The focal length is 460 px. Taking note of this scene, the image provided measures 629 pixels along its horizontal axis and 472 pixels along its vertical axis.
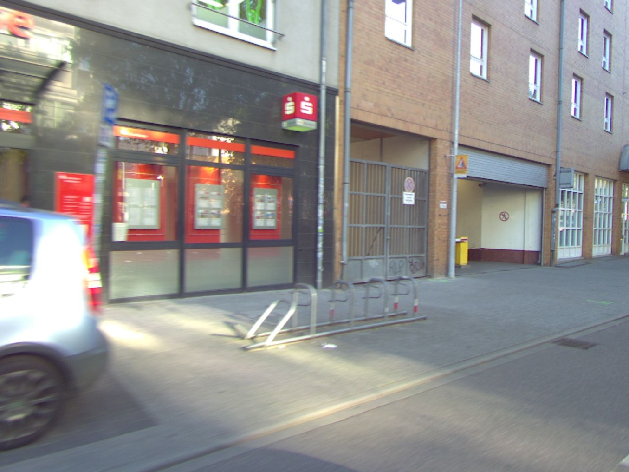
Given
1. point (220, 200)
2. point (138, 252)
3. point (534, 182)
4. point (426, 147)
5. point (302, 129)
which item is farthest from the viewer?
point (534, 182)

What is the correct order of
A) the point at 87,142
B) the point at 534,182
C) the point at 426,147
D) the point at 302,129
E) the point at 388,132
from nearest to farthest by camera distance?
the point at 87,142 < the point at 302,129 < the point at 426,147 < the point at 388,132 < the point at 534,182

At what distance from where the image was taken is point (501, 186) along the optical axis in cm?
1869

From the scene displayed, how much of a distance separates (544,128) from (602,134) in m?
6.01

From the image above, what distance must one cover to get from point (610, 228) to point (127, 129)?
910 inches

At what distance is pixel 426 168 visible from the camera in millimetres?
13106

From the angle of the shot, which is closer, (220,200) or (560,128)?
(220,200)

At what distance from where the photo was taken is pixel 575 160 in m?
18.9

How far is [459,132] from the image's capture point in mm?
13559

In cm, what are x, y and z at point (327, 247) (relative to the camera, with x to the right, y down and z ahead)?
(32, 26, 1049)

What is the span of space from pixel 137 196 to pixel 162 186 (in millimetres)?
1180

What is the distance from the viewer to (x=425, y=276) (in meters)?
13.1

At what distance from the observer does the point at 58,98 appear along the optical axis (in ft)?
23.2

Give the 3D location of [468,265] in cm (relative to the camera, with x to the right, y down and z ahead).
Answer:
(545, 102, 1610)

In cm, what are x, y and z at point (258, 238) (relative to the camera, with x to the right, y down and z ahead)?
(-113, 5, 948)

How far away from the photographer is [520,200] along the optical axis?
18.5 meters

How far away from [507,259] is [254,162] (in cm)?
1259

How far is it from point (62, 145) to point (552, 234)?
55.8 feet

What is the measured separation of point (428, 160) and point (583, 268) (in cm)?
777

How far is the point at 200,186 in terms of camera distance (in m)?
8.95

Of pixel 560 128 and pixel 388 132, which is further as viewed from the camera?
pixel 560 128

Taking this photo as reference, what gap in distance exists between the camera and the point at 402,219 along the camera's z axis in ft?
45.8

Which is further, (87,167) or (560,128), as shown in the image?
(560,128)
